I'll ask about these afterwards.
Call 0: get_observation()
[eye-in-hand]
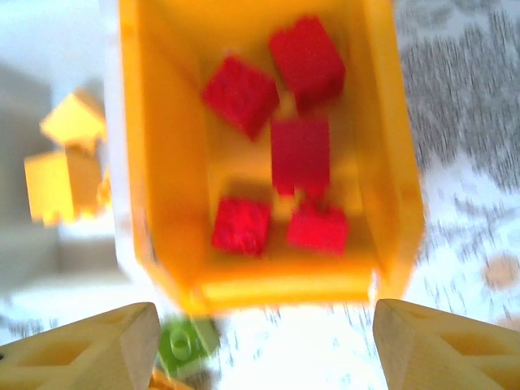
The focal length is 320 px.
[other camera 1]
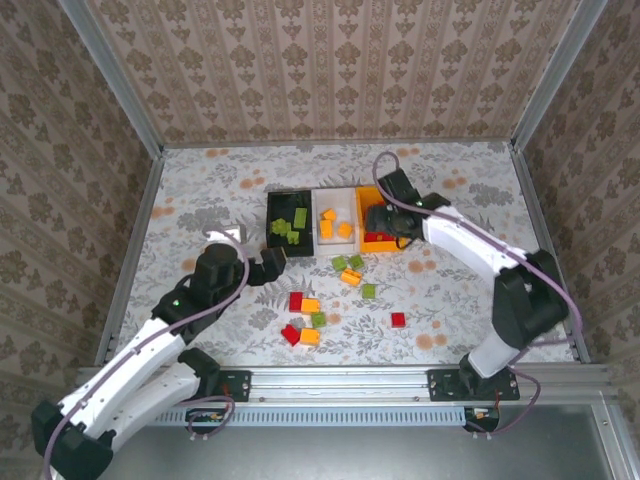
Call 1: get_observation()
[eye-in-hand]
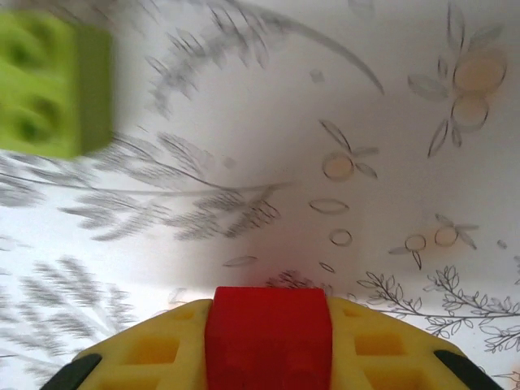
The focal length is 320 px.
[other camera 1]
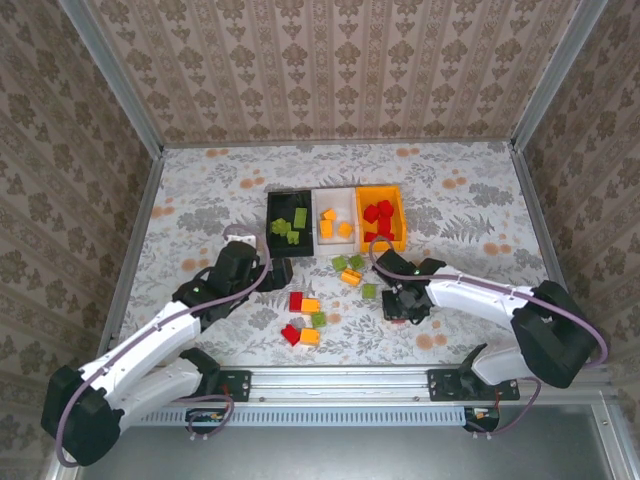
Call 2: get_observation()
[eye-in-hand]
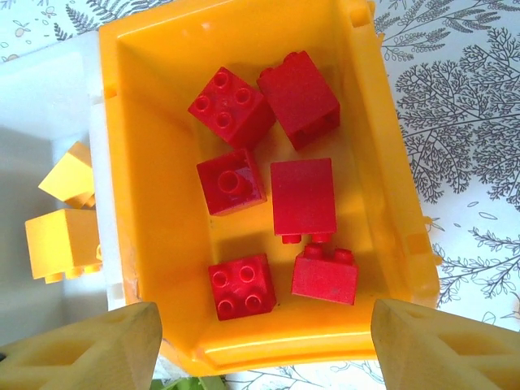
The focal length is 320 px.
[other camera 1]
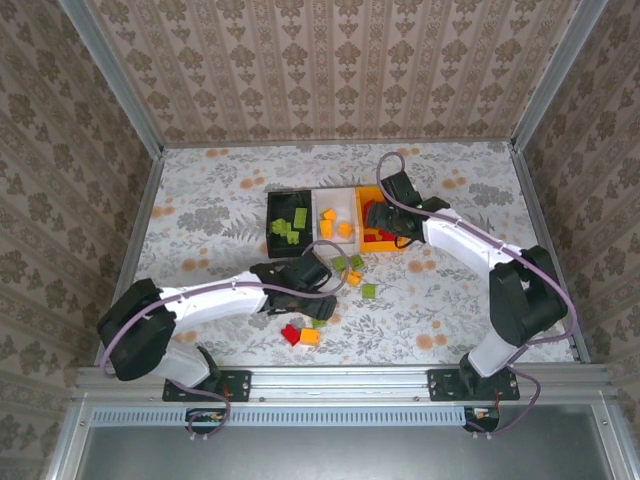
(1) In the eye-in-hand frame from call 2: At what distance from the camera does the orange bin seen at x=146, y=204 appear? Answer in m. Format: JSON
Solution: {"result_m": 0.145}
